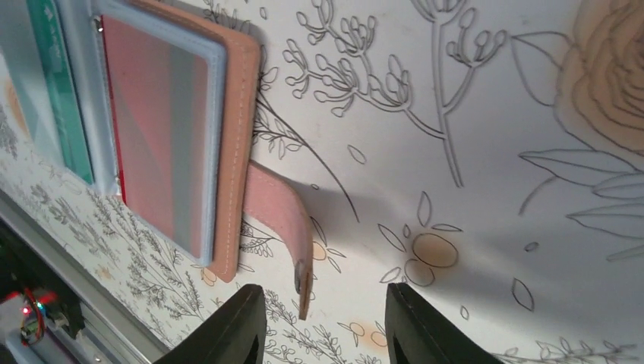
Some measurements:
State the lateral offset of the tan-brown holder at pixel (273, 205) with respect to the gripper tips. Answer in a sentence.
The horizontal offset in the image from the tool tip to the tan-brown holder at pixel (273, 205) is 2.0 cm to the left.

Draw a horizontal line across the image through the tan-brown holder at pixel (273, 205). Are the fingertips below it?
Yes.

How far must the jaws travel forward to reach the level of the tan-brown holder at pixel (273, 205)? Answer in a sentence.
Only counting the approach direction, the tan-brown holder at pixel (273, 205) is forward of the fingertip plane by 3.0 cm.

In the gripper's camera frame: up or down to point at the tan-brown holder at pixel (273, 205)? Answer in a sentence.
In this camera frame, the fingers aim at the tan-brown holder at pixel (273, 205) once they move up.

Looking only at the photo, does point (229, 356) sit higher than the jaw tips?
No.

